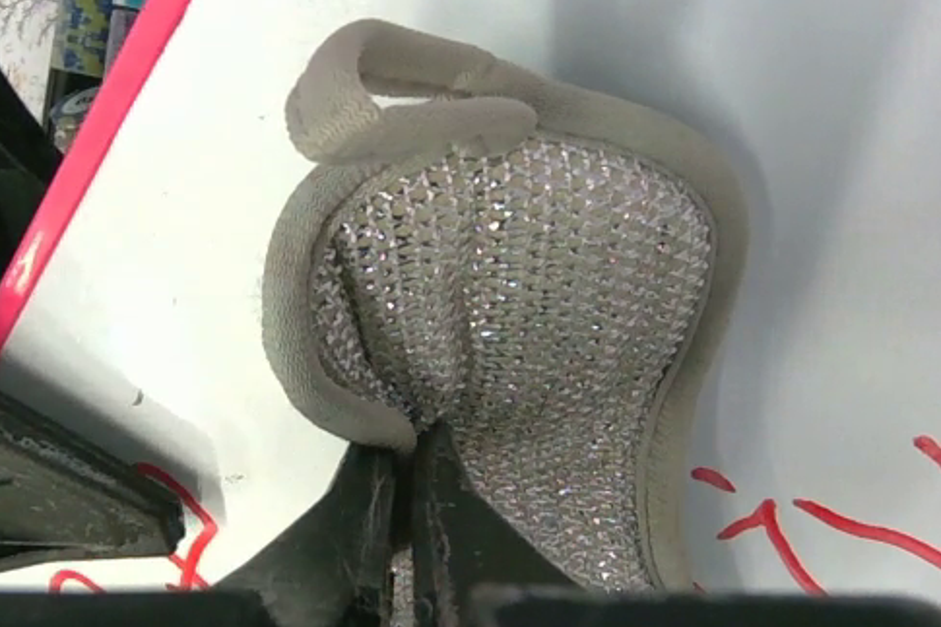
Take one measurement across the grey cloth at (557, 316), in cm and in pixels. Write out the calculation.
Physical size ~ 6.8 cm
Opposite edges: (266, 267), (718, 343)
Size in the image = sqrt((718 - 266)**2 + (343 - 267)**2) = 458 px
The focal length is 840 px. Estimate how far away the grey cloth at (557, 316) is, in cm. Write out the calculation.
Distance = focal length * physical size / size in the image = 840 * 6.8 / 458 = 12.5 cm
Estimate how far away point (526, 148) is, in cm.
11.1
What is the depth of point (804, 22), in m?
0.131
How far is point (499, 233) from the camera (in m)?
0.116
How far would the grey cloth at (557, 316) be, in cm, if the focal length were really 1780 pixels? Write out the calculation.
Distance = focal length * physical size / size in the image = 1780 * 6.8 / 458 = 26.4 cm
